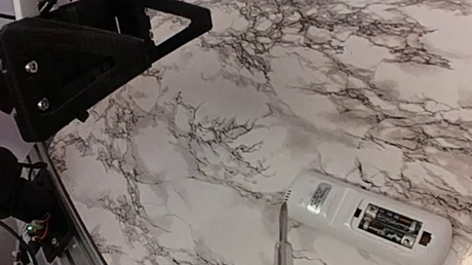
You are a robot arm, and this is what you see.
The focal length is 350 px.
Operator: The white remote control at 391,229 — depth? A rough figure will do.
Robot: Roughly 25 cm.
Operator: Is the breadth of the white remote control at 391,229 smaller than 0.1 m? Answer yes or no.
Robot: yes
